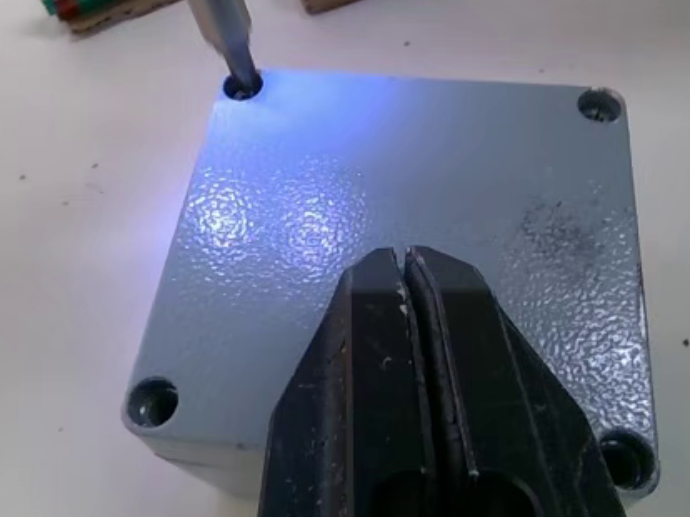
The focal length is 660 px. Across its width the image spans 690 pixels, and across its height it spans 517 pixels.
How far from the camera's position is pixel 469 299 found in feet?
0.268

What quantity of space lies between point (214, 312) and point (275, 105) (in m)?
0.043

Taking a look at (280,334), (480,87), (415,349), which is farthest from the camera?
(480,87)

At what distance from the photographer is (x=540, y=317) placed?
10.0 centimetres

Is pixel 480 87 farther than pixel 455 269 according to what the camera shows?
Yes

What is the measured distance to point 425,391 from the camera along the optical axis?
0.068 metres

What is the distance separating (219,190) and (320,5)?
4.87 inches

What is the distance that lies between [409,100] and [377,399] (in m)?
0.073

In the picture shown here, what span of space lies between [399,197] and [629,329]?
0.042m

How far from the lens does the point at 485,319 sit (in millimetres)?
78

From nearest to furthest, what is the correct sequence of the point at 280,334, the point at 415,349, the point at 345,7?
the point at 415,349, the point at 280,334, the point at 345,7

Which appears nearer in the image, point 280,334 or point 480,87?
point 280,334

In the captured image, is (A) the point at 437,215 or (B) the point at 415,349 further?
(A) the point at 437,215

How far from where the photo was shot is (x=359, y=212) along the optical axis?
112mm

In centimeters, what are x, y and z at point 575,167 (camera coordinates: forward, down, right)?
(11.3, -1.6, 4.0)

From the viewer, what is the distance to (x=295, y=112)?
0.124 m

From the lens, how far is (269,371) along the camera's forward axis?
10.1 centimetres

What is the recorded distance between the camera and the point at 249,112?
125 mm

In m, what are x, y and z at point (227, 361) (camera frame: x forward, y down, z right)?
(0.102, 0.016, -0.018)

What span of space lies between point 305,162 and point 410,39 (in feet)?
0.364

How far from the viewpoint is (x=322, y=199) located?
114mm

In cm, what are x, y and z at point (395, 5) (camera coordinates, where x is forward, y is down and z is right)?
(21.8, -8.6, 1.7)

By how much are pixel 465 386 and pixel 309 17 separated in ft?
0.594
